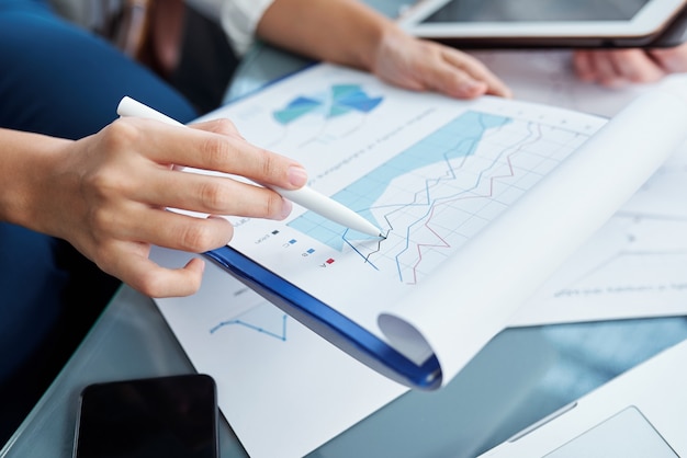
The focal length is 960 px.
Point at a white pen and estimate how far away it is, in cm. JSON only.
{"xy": [291, 195], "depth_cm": 42.8}
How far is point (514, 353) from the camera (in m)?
0.463
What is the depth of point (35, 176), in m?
0.460
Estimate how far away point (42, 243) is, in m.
0.584
